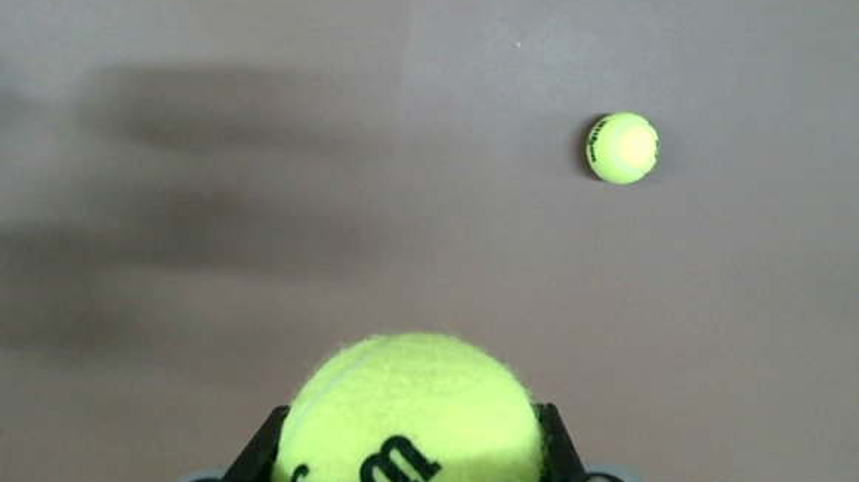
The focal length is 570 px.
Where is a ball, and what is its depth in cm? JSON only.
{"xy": [408, 467], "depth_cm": 10.8}
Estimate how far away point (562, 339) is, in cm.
63.5
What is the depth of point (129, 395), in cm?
63.8
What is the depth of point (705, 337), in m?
0.639
